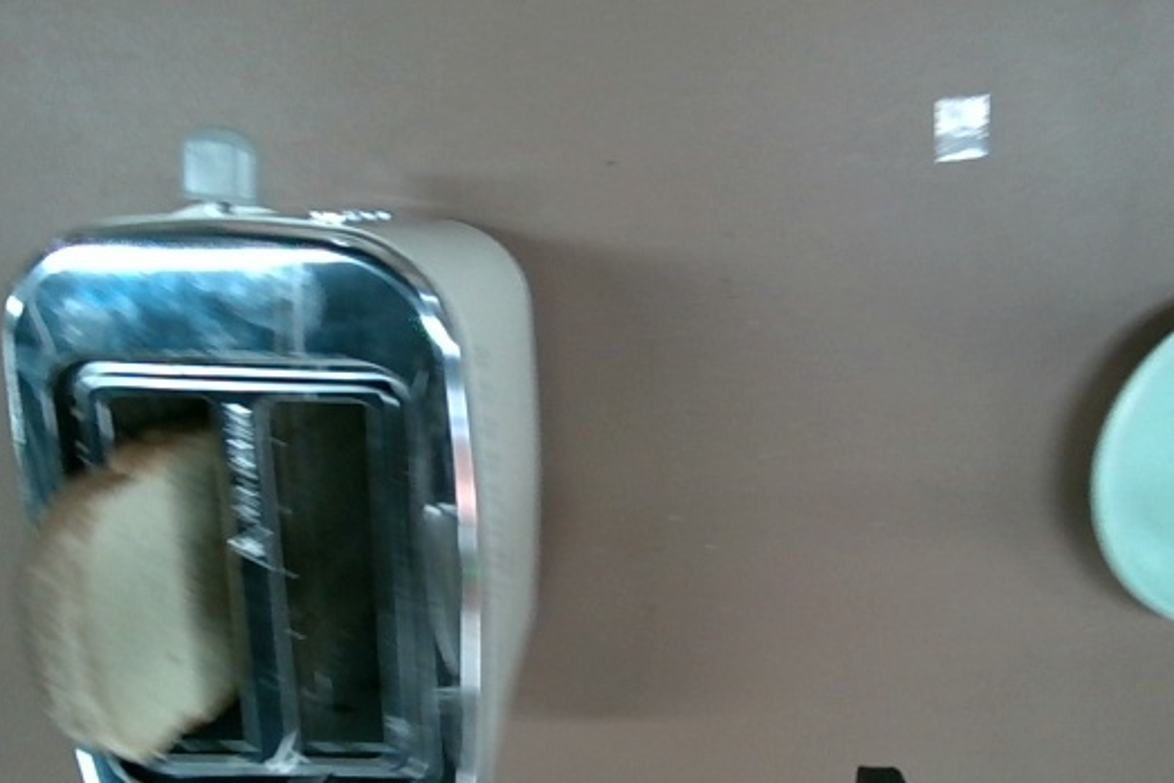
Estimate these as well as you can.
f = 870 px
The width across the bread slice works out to 0.068 m.
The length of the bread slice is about 0.103 m.
